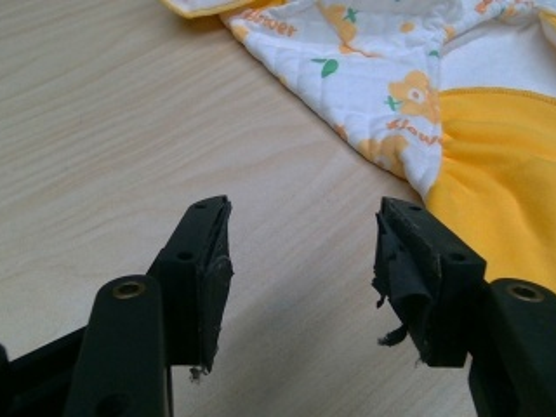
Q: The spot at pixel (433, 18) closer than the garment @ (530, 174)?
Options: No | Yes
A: No
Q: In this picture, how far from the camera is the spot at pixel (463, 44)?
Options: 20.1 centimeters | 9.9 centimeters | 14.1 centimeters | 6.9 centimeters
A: 20.1 centimeters
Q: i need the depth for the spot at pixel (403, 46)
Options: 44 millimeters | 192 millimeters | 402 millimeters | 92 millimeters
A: 192 millimeters
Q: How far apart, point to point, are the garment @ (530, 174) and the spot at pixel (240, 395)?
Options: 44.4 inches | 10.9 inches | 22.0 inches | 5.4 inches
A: 5.4 inches
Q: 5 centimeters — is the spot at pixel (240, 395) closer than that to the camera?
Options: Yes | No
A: No
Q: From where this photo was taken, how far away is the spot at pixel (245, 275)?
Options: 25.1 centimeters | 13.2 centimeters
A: 13.2 centimeters
